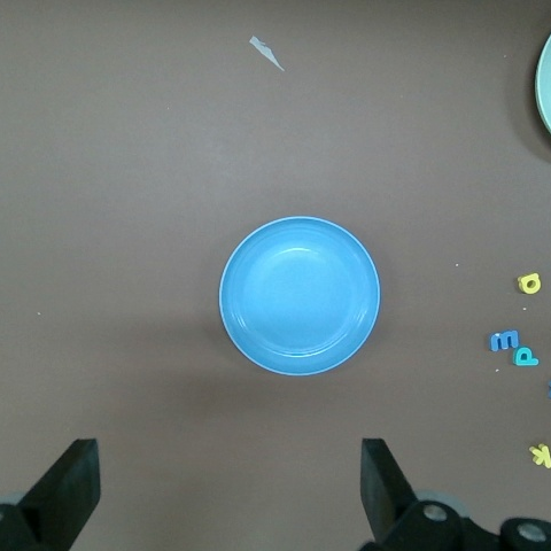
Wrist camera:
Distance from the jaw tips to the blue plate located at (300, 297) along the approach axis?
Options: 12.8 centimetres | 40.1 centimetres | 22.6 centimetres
40.1 centimetres
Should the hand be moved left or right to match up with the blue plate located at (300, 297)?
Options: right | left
right
